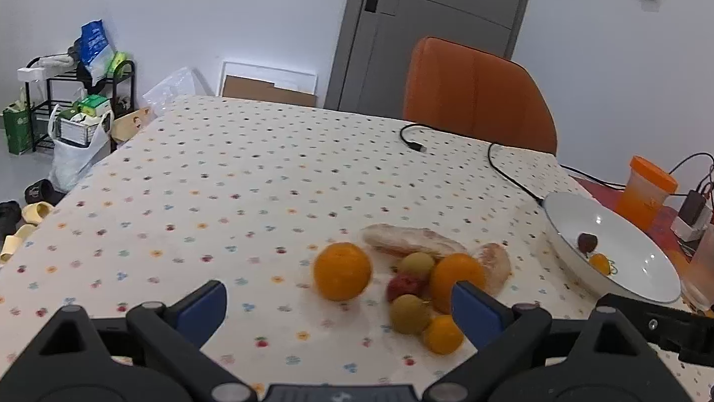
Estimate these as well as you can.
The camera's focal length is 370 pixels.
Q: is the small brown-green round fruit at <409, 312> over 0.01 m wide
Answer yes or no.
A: yes
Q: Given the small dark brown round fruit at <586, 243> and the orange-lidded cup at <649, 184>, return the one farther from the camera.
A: the orange-lidded cup
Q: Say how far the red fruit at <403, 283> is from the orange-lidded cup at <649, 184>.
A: 0.512 m
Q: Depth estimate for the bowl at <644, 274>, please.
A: 0.335 m
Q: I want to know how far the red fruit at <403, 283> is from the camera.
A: 0.245 m
